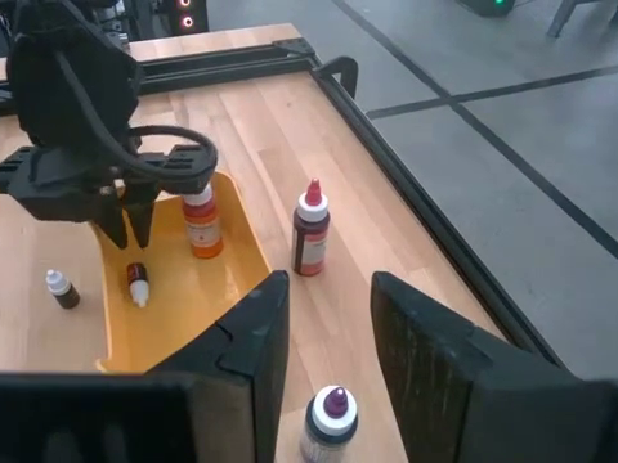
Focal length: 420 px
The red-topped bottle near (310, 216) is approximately 3.1 centimetres in width.
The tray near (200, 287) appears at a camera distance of 42.4 centimetres.
